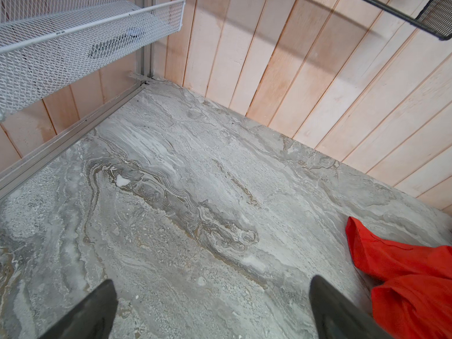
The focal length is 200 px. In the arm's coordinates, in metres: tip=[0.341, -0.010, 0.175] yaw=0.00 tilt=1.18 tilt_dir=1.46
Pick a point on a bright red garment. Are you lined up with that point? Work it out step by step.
Bright red garment: at (434, 300)
Where the gripper would land, going straight down: (172, 326)
Offset right in the image ≈ 0.331 m
Offset up in the image ≈ 0.023 m
Image right, in the arm's axes = (cos(yaw), sin(yaw)) = (cos(0.00), sin(0.00)) = (1.000, 0.000)
Image up, in the arm's axes = (-sin(yaw), cos(yaw)) = (0.000, 1.000)
Move = offset right × image right + offset up × image up = 0.331 × (1.000, 0.000) + 0.023 × (0.000, 1.000) = (0.331, 0.023) m
Goal = tip + move = (0.341, -0.010) + (0.331, 0.023) = (0.672, 0.013) m
Distance to move = √(0.331² + 0.023²) = 0.332 m
Lined up (within 0.02 m)? 0.332 ≥ 0.02, so no
